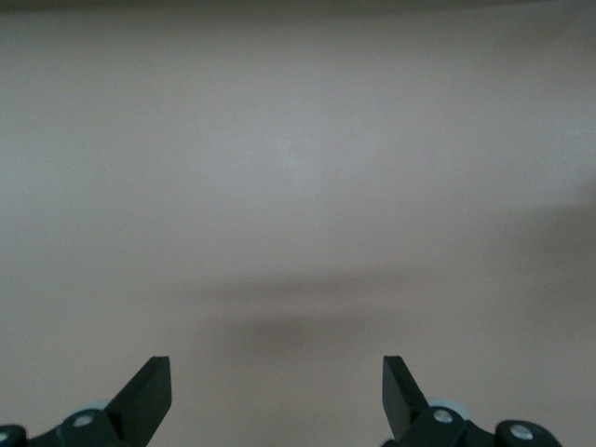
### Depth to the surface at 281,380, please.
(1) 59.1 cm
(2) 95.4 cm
(1) 59.1 cm

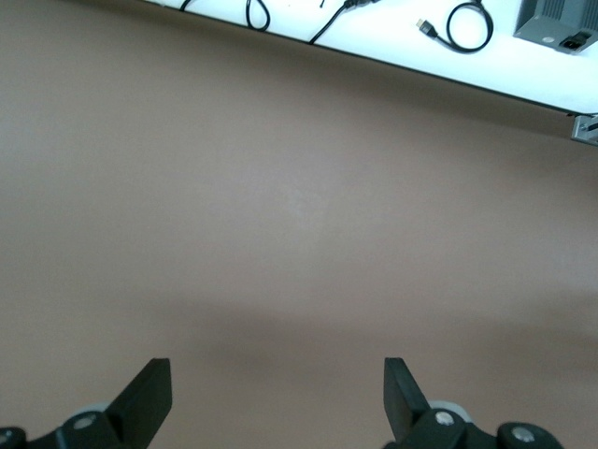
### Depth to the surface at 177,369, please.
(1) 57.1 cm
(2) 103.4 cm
(1) 57.1 cm

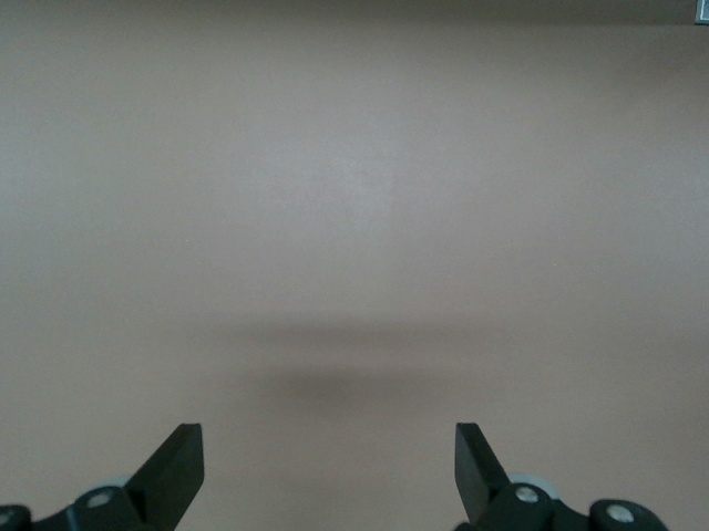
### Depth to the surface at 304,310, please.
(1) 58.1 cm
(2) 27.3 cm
(1) 58.1 cm

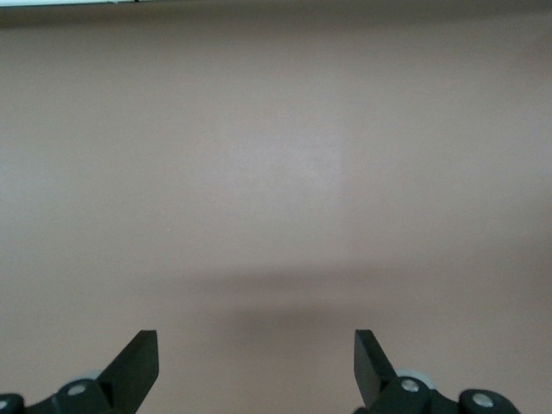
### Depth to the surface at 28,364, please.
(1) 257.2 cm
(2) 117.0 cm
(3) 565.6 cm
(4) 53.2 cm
(4) 53.2 cm

